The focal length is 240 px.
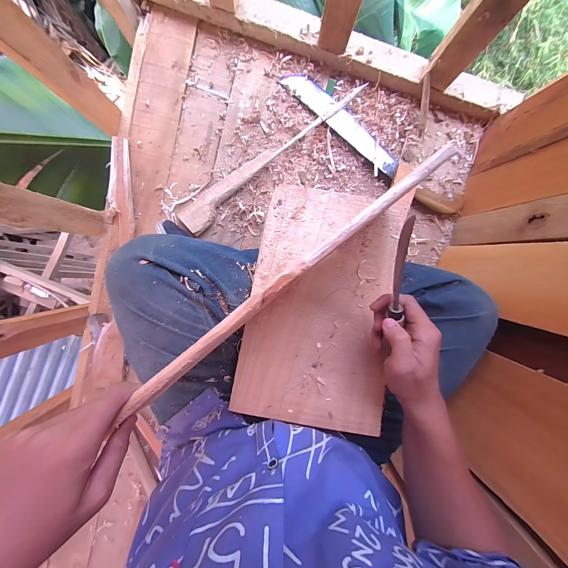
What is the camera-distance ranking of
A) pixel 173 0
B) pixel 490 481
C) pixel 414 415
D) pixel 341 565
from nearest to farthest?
pixel 341 565 < pixel 414 415 < pixel 490 481 < pixel 173 0

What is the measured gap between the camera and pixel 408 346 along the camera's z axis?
0.232 m

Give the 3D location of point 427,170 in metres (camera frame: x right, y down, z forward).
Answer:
(0.133, -0.106, 0.224)

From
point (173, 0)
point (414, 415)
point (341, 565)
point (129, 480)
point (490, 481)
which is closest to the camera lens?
point (341, 565)

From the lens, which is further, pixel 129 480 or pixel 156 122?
pixel 129 480

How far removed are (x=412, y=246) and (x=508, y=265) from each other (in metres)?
0.165

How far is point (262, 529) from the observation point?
195 mm

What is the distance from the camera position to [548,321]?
1.005ft

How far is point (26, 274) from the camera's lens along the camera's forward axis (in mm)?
1340

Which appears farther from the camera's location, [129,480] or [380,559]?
[129,480]

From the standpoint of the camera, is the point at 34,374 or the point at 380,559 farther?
the point at 34,374

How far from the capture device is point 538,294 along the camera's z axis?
324mm

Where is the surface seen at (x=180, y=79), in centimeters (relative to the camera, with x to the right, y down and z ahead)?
(-19.8, -39.0, 45.8)

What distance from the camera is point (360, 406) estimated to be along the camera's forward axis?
1.049 ft

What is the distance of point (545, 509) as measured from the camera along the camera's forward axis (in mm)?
256

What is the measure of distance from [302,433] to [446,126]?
627 millimetres

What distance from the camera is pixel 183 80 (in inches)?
18.06

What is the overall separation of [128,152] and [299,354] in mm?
495

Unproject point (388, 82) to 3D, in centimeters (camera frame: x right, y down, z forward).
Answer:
(20.1, -38.7, 46.0)

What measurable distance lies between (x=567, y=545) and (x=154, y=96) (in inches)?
32.84

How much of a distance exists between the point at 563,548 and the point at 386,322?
0.275m

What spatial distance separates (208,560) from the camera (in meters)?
0.172

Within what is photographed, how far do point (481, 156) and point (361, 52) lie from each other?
0.997 ft
